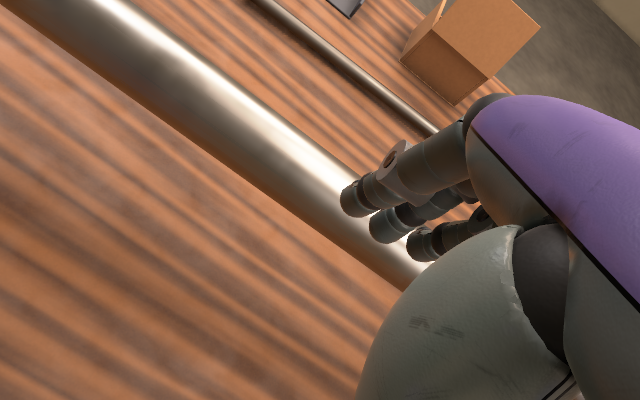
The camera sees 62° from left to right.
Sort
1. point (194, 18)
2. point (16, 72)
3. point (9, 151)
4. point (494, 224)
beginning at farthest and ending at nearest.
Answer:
point (194, 18), point (16, 72), point (9, 151), point (494, 224)

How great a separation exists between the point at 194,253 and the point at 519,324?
476 mm

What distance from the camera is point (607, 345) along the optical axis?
0.064 metres

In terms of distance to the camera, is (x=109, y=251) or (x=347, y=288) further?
(x=347, y=288)

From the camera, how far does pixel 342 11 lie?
0.827 meters

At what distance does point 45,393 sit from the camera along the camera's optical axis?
16.14 inches

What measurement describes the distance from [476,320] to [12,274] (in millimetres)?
449

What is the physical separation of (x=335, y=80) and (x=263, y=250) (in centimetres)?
30.0

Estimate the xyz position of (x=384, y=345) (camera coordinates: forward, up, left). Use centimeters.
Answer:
(9.1, -2.5, -1.1)

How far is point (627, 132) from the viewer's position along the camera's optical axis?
8.9cm

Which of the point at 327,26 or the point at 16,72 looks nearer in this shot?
the point at 16,72

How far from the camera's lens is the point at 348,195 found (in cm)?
19.8

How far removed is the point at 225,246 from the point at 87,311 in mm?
146

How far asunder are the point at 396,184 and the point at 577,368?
0.100m

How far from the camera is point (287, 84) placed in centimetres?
69.9

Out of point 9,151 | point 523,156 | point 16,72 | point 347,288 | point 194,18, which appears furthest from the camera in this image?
point 194,18

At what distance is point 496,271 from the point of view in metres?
0.080

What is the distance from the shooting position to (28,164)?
479 mm

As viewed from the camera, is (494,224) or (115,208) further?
(115,208)

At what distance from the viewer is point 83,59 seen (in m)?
0.390

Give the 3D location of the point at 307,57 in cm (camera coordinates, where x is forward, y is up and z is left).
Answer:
(74.3, 19.8, 1.7)

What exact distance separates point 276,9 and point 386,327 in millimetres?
691

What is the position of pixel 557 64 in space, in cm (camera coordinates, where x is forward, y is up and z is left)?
(315.2, 79.7, -139.6)
